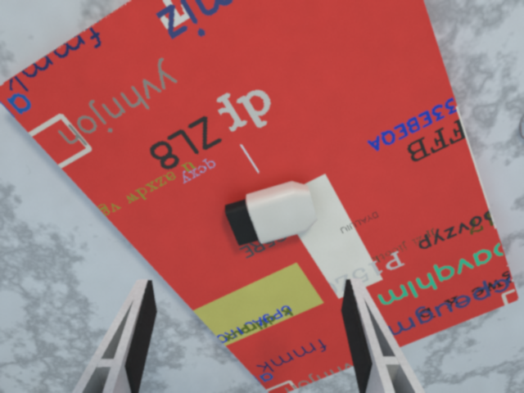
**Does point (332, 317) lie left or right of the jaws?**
Going by the photo, right.

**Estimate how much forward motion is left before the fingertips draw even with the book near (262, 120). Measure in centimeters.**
7.0 centimeters ahead.

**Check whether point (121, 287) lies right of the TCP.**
no

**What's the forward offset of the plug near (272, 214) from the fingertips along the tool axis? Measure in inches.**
Looks like 2.3 inches.

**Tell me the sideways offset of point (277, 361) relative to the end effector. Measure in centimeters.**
Close to 1.4 centimeters right.

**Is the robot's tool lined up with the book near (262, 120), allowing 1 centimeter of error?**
no

